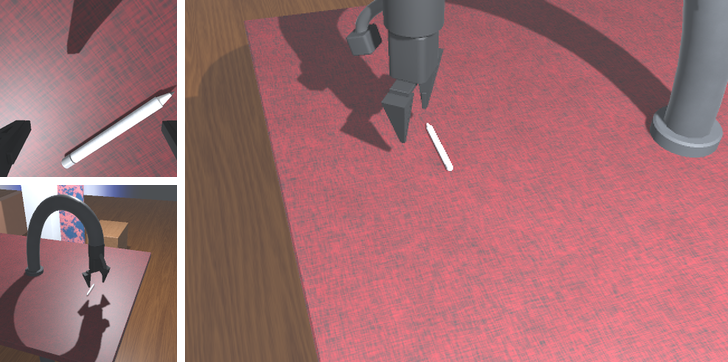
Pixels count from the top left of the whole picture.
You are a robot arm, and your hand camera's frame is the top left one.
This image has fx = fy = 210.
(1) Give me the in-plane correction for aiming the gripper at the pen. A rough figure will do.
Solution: 1 inch to the right, 1 inch down
